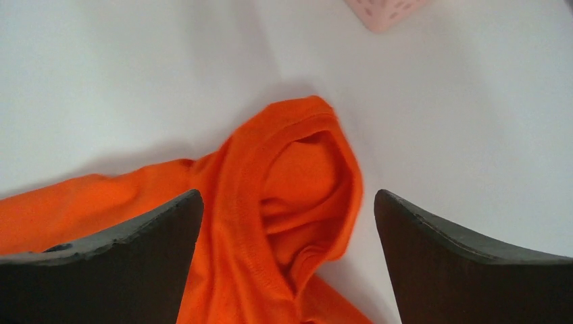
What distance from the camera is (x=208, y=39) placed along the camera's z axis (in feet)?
0.964

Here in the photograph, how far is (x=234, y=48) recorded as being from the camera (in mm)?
290

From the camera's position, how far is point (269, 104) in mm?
261

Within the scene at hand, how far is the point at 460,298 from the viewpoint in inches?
2.91

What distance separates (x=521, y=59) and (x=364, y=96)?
0.486 feet

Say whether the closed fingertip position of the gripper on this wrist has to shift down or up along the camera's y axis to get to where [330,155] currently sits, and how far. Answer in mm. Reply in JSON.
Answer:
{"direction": "up", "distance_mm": 24}

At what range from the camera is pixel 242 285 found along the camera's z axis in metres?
0.235

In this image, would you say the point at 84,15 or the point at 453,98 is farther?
the point at 84,15

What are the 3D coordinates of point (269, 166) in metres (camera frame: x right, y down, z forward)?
(-0.016, 0.003, 0.251)

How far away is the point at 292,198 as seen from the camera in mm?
254

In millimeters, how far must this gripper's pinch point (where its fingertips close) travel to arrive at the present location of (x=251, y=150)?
107

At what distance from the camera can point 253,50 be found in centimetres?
28.8

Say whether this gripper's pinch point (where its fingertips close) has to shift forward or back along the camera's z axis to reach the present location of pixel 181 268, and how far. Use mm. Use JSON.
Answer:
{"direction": "back", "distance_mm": 28}

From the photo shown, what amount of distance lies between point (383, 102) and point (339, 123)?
0.045 meters

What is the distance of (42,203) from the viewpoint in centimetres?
28.3

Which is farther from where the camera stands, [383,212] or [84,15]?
[84,15]

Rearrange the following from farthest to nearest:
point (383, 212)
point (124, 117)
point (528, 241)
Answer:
point (124, 117) > point (528, 241) > point (383, 212)

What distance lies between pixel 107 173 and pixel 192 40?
0.159 meters

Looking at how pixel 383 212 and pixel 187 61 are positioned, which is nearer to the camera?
pixel 383 212

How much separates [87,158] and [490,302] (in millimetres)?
335

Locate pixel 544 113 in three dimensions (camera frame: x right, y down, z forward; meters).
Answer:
(0.229, -0.044, 0.258)

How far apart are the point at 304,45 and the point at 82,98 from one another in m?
0.234

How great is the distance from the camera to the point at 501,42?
0.882 feet

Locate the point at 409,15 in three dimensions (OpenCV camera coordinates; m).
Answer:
(0.116, -0.141, 0.277)

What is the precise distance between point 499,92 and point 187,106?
0.962ft

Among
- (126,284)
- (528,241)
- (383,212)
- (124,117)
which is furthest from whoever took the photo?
(124,117)

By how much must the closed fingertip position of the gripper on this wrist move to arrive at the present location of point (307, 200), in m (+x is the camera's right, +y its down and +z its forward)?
(0.016, 0.015, 0.104)
